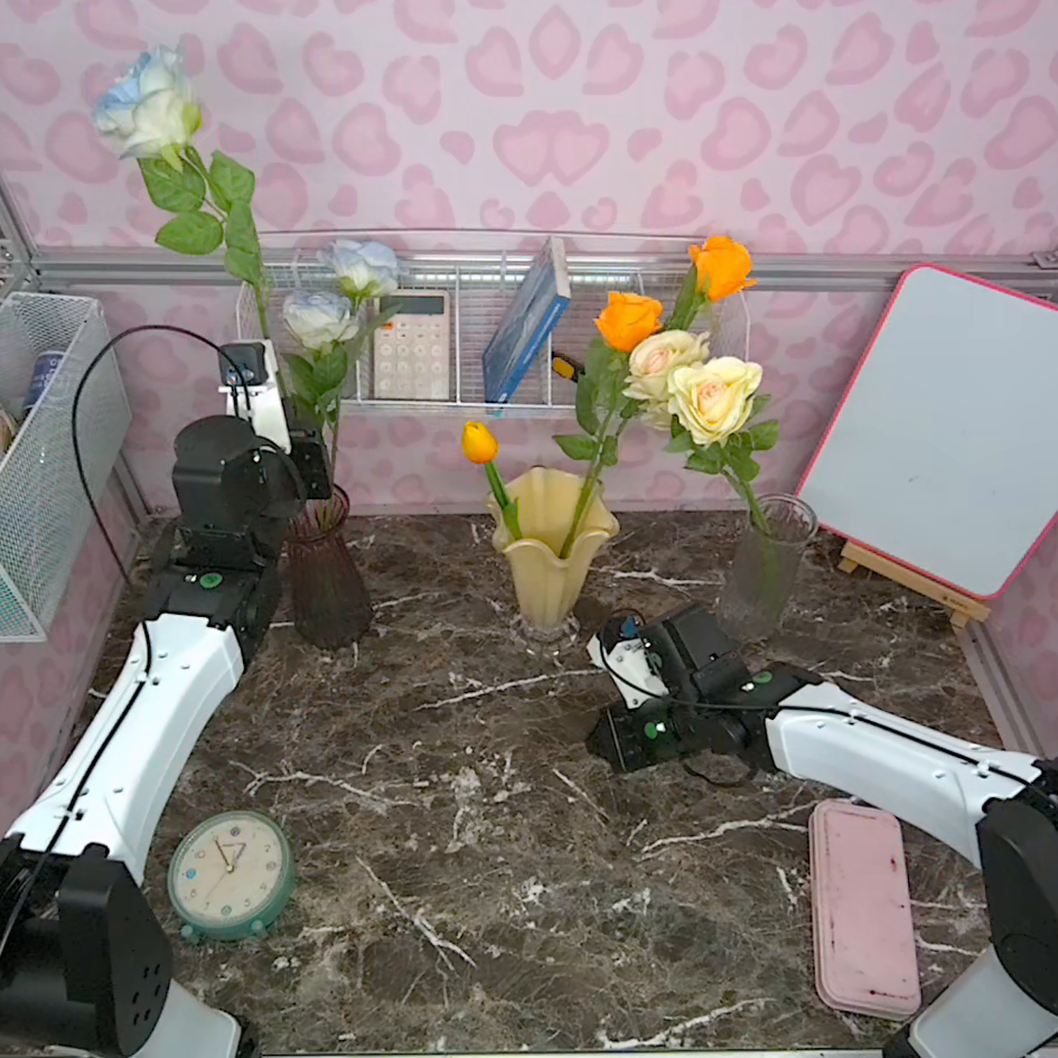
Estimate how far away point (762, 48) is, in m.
0.821
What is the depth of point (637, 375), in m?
0.757
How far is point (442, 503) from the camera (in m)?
1.271
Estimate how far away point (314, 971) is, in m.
0.834
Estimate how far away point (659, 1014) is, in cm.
80.4
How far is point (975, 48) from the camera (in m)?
0.819
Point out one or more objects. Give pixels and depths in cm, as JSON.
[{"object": "clear glass vase", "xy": [778, 525], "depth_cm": 100.4}, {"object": "wooden easel stand", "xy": [961, 609], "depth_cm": 108.0}, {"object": "blue book", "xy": [522, 337], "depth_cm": 91.3}, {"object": "yellow flower-shaped vase", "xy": [545, 578], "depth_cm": 94.0}, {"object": "pink-framed whiteboard", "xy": [958, 438], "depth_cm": 92.6}]
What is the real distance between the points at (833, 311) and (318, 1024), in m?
0.988
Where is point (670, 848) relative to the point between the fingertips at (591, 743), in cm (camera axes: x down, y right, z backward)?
11.6, 8.7, -1.5
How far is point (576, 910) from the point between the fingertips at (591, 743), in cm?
17.0
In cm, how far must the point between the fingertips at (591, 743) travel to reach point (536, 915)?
18.4
